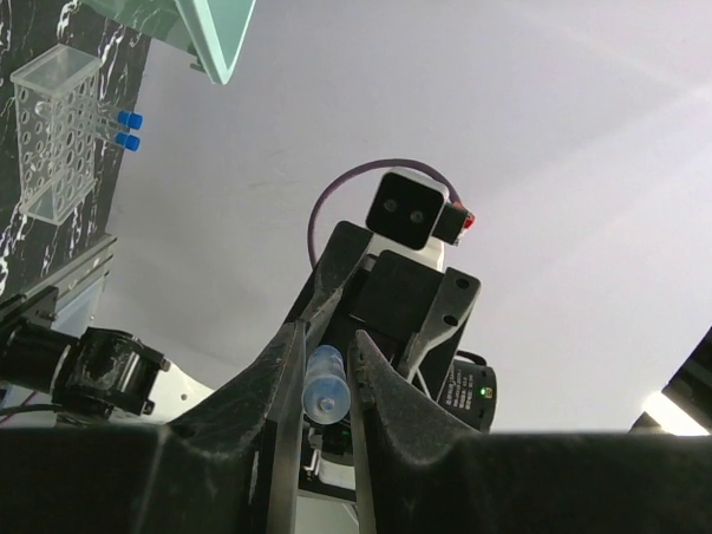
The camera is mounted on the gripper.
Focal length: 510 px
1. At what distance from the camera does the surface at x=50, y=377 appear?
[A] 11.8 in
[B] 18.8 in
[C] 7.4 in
B
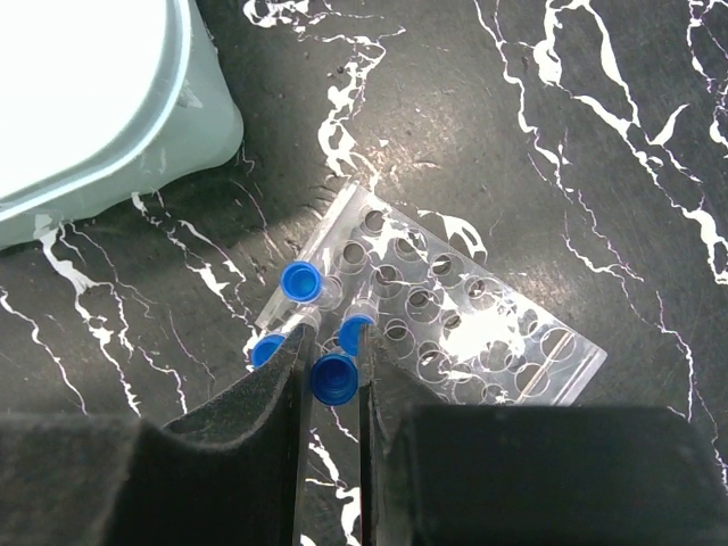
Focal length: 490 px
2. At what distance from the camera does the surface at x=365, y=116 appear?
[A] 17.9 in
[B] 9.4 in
B
